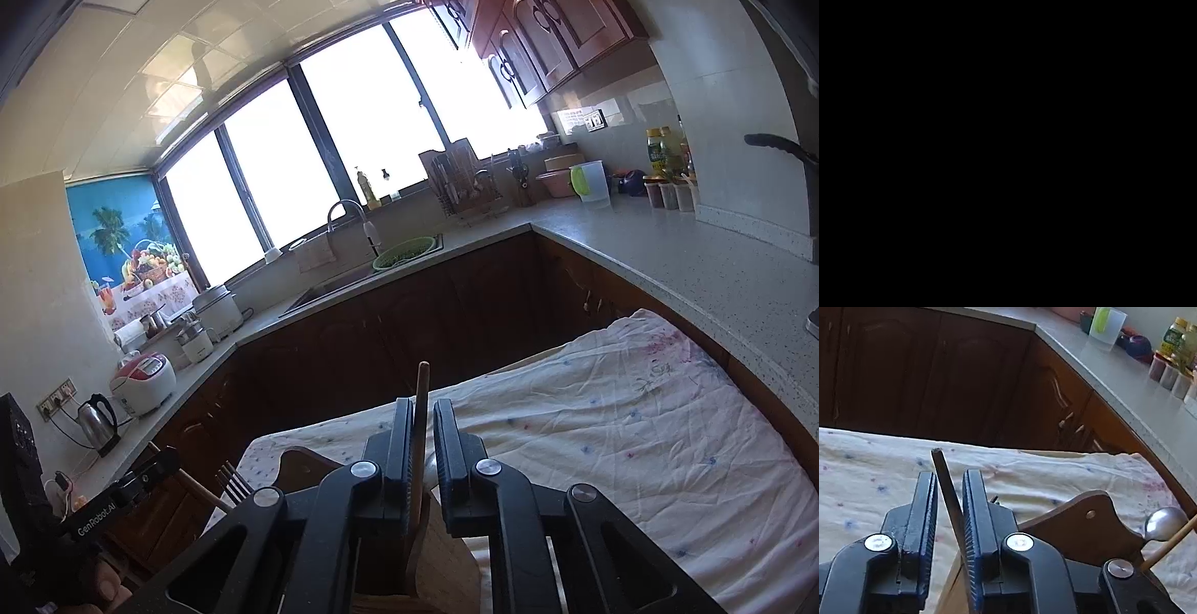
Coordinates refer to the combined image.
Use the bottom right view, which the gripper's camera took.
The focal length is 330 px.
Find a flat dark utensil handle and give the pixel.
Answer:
(948, 490)

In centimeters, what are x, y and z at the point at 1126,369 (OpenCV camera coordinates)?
(41.3, -29.0, 105.0)

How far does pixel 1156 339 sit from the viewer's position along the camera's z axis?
1.277 metres

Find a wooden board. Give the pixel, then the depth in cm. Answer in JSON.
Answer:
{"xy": [1090, 527], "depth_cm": 20.8}

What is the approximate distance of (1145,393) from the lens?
0.892 m

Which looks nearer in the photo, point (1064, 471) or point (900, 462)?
point (900, 462)

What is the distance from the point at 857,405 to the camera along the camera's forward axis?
118.8 cm

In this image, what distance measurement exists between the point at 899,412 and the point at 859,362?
263 millimetres

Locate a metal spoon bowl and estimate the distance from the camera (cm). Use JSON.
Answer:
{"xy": [1165, 523], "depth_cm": 23.8}

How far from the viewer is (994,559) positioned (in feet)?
0.259

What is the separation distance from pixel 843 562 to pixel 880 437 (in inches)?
16.09

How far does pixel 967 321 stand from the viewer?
1102 millimetres

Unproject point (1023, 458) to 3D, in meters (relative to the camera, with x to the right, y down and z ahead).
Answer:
(0.024, -0.003, 0.524)

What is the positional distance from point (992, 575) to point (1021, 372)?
49.66 inches

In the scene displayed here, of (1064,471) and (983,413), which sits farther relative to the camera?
(983,413)

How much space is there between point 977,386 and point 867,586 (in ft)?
4.129

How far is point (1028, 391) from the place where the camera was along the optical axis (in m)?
1.223

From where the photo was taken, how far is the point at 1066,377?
988 millimetres

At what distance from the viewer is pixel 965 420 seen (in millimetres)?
1366

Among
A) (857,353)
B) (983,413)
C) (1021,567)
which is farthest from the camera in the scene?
(983,413)
